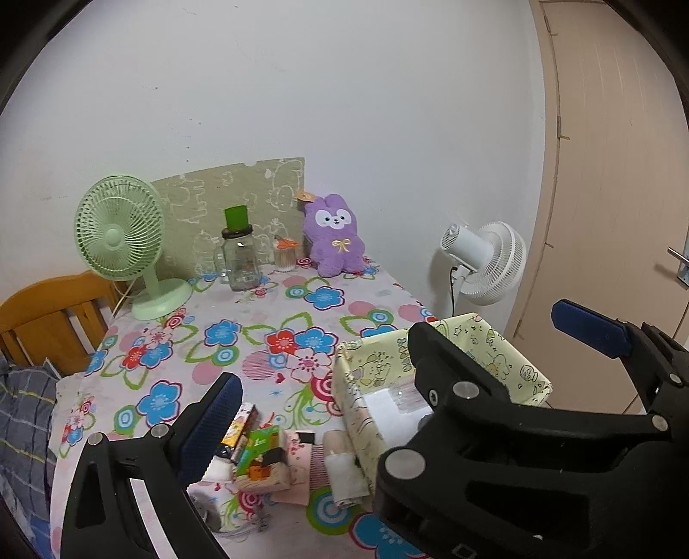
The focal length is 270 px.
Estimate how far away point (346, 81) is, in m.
0.528
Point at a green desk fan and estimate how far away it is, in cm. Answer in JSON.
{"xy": [122, 240], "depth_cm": 34.5}
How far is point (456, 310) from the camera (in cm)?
113.5
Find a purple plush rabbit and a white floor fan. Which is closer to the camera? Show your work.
Purple plush rabbit: pixel (333, 234), depth ~ 61.7 cm
White floor fan: pixel (486, 262), depth ~ 73.9 cm
Comparison: 61.7 < 73.9
Closer: purple plush rabbit
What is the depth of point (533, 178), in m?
0.902
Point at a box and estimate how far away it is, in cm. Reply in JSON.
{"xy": [357, 400], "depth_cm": 21.4}
